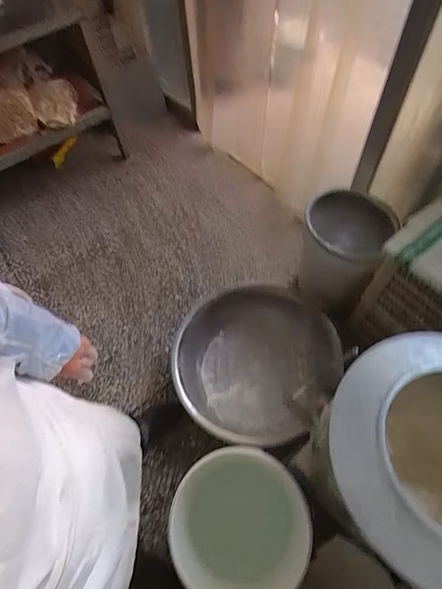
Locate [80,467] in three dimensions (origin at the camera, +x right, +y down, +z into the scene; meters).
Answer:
(-0.174, 0.214, 0.439)

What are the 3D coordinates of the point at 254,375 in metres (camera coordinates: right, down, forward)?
(0.130, 0.319, 1.385)

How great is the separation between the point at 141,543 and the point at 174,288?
0.97m

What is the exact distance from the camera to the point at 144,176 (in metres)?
1.97

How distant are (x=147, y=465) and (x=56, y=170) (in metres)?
1.64

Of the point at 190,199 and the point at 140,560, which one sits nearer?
the point at 140,560

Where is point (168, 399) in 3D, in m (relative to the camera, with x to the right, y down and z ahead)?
(-0.201, 0.403, 1.357)

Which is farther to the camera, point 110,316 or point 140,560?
point 110,316

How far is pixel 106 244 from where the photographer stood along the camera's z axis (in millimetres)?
1759

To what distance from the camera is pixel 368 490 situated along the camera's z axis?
50.7cm

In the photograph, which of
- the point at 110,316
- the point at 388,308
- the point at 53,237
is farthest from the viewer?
the point at 53,237

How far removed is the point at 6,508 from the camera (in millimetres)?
220

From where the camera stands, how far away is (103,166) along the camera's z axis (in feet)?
6.57

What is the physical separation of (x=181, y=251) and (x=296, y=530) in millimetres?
1232

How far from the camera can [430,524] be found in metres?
0.47

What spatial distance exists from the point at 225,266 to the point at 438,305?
0.94 metres

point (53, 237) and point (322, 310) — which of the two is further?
point (53, 237)

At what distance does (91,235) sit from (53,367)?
1.36 m

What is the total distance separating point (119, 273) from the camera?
165.2 centimetres

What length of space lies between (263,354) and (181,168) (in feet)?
4.13

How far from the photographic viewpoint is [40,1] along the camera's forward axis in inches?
44.57

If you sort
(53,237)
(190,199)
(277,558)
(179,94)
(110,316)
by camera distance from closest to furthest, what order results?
(277,558), (110,316), (53,237), (190,199), (179,94)

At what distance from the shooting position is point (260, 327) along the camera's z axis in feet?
4.73
